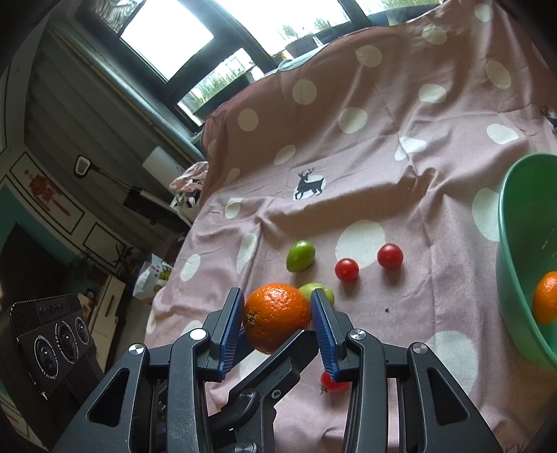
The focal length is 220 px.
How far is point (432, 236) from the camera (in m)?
0.186
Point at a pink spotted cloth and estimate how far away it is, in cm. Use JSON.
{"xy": [409, 121], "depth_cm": 29.7}
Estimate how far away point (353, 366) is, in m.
0.066
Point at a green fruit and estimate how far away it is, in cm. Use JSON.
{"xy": [300, 257], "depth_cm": 27.4}
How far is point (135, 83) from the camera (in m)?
0.852
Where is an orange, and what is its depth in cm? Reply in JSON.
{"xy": [275, 310], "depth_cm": 11.0}
